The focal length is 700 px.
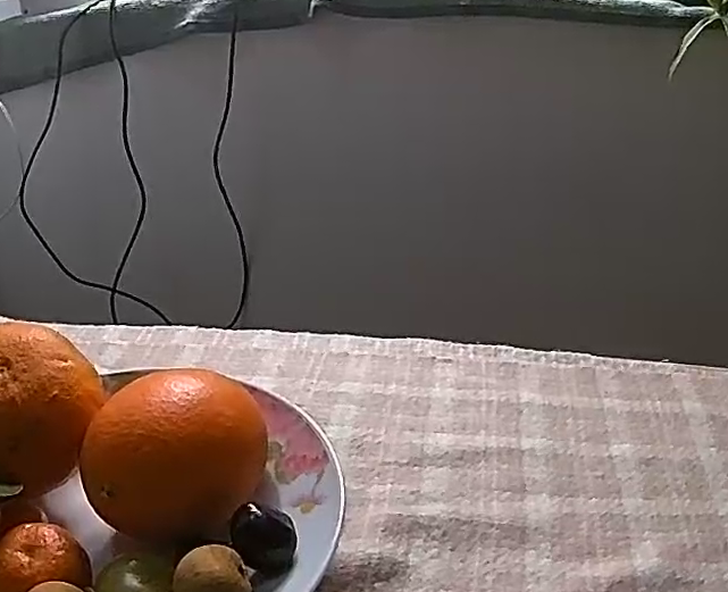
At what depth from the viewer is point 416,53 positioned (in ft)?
1.97

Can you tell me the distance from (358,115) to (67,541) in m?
0.49

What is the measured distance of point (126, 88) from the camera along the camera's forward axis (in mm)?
617

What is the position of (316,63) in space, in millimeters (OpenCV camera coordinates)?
(-36, -211, 608)

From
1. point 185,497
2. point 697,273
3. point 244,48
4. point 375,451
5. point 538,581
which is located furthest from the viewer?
point 697,273

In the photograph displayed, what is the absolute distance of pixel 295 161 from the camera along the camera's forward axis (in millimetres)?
650

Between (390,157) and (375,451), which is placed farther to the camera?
(390,157)

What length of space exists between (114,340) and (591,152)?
1.481 ft

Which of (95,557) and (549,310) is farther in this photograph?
(549,310)

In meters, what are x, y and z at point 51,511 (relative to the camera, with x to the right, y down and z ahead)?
(-0.130, 0.089, 0.262)

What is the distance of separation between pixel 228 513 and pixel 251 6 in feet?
1.60

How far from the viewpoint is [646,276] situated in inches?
26.17

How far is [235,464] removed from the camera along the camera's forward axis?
0.24m

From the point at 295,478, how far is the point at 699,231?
53.9cm

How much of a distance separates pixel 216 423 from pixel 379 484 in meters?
0.09

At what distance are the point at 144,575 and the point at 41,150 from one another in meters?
0.57

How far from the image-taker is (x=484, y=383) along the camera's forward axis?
367 mm

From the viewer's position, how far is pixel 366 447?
12.55 inches

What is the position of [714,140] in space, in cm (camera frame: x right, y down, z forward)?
(33.7, -15.7, 59.7)

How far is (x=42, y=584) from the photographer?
0.610 ft

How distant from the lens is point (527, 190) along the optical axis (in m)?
0.64

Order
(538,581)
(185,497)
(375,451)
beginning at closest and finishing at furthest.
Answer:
(185,497) < (538,581) < (375,451)

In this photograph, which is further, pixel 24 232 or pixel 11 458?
pixel 24 232
